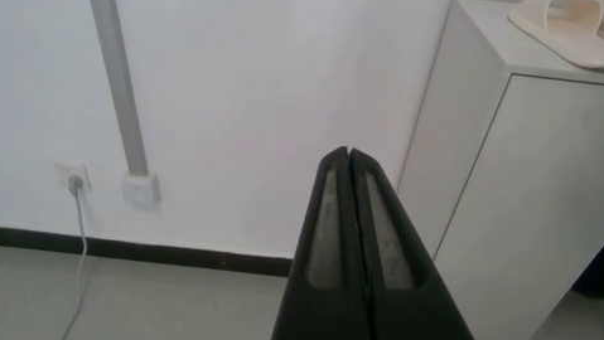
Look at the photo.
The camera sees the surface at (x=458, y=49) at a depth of 53.2 cm.
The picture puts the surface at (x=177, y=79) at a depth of 68.9 cm.
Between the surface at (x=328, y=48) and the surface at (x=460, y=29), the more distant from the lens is the surface at (x=328, y=48).
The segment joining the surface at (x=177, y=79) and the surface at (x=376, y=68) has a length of 32.9 cm.
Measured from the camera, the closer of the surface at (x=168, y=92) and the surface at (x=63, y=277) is the surface at (x=168, y=92).
